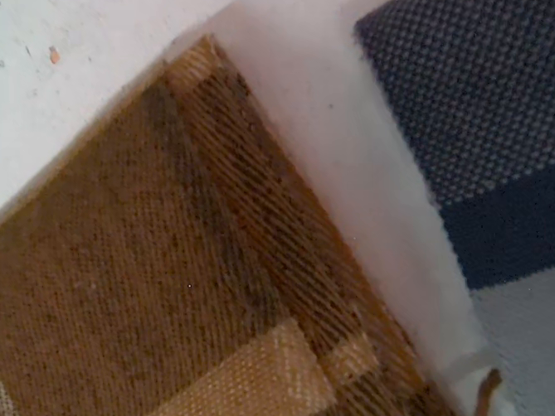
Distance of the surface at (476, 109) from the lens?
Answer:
From the viewpoint of this photo, the surface at (476, 109) is 0.146 m away.
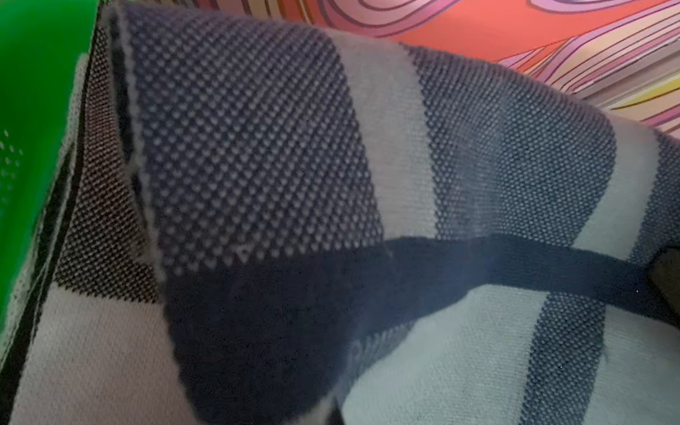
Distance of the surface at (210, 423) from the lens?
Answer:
From the viewpoint of this photo, the surface at (210, 423) is 0.071 m away.
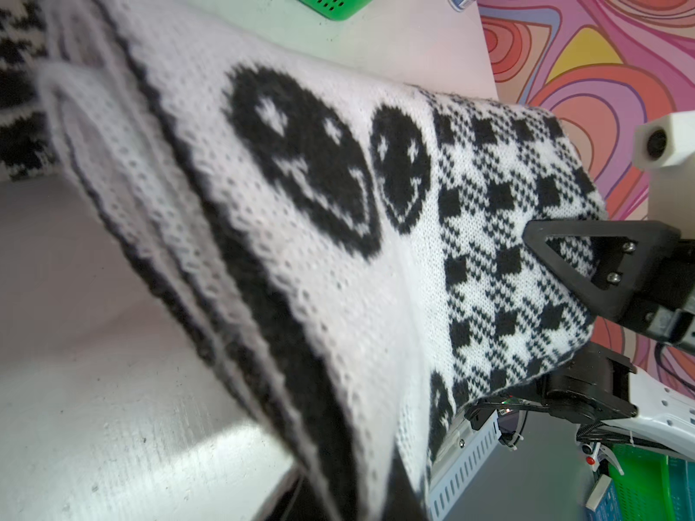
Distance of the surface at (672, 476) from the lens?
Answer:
From the viewpoint of this photo, the surface at (672, 476) is 0.552 m away.
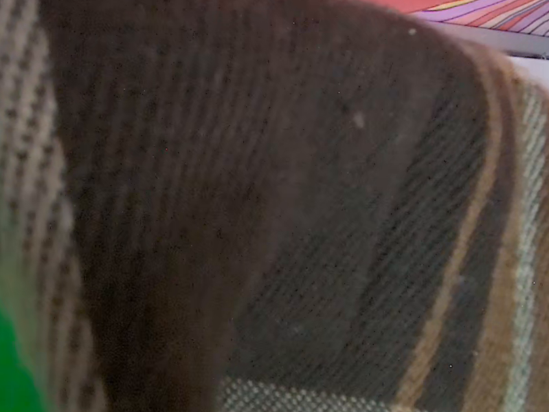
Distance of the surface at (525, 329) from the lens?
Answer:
From the viewpoint of this photo, the surface at (525, 329) is 0.131 m away.
